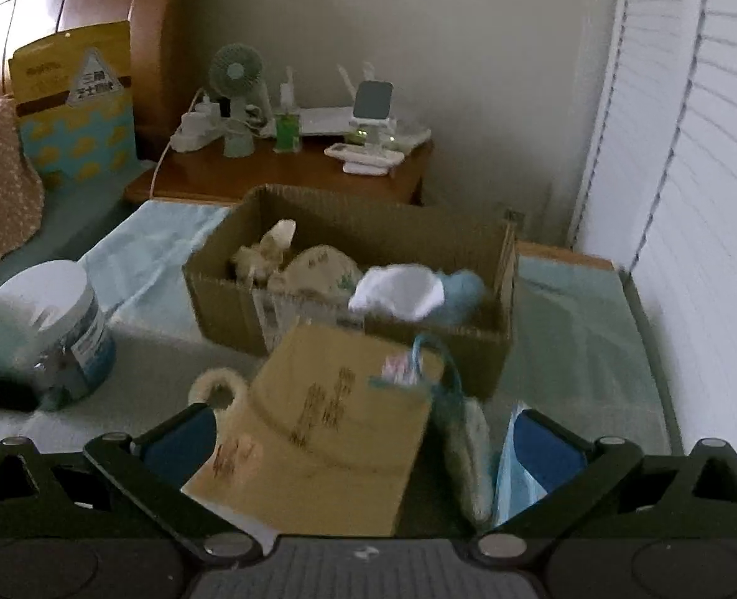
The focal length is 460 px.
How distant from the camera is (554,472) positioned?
0.104 m

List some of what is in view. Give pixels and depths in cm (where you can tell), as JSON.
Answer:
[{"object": "flat tan box", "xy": [333, 437], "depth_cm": 20.7}, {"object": "white-lidded jar", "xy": [60, 325], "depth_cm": 25.5}, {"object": "cream ring", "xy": [212, 390]}, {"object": "white cloth", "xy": [398, 291], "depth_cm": 28.5}, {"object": "open cardboard box", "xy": [346, 313], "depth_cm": 27.9}, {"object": "yellow package", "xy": [72, 101], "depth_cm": 67.5}]

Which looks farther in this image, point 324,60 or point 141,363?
point 324,60

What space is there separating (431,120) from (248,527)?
0.890 m

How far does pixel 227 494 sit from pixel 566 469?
0.142m

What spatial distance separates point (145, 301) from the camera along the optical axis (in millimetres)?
375

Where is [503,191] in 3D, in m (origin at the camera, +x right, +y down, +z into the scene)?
(0.294, -0.235, 0.963)

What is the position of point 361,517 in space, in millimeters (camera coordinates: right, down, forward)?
(-3, 90, 177)

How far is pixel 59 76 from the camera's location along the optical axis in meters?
0.635

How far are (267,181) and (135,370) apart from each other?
467mm

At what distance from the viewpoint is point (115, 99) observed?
739 millimetres

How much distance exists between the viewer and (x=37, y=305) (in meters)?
0.262

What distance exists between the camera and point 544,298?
388 millimetres

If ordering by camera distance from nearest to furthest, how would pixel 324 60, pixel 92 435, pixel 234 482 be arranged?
pixel 234 482, pixel 92 435, pixel 324 60

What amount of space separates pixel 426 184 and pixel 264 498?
900 millimetres

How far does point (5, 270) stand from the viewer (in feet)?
1.806

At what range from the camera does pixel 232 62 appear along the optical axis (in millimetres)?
716

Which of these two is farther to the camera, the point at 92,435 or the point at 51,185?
the point at 51,185
